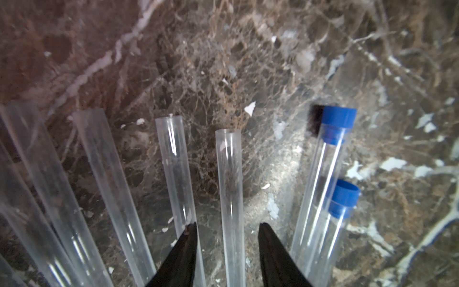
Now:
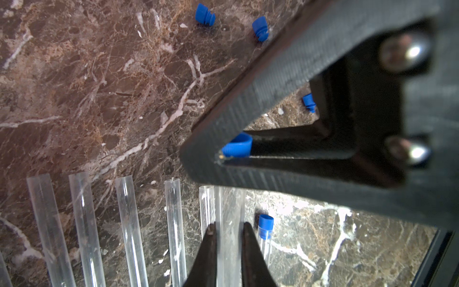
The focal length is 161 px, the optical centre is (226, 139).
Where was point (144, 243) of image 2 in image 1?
[140, 207]
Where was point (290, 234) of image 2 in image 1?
[362, 207]
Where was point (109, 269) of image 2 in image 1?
[100, 234]
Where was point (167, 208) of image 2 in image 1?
[166, 162]
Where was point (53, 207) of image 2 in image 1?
[4, 154]
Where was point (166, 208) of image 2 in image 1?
[163, 162]
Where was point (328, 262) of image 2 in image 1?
[414, 248]
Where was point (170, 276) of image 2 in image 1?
hidden
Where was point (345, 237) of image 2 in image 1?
[456, 216]
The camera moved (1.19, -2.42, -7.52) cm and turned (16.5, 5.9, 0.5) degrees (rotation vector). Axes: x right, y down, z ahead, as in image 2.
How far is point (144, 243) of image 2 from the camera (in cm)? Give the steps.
Match in image 1: (140, 207)
Lens distortion: small, but non-square pixels can throw off triangulation
Depth: about 16.6 cm
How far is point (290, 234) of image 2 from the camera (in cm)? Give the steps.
Match in image 1: (362, 207)
Lens distortion: small, but non-square pixels can throw off triangulation
Depth: about 17.8 cm
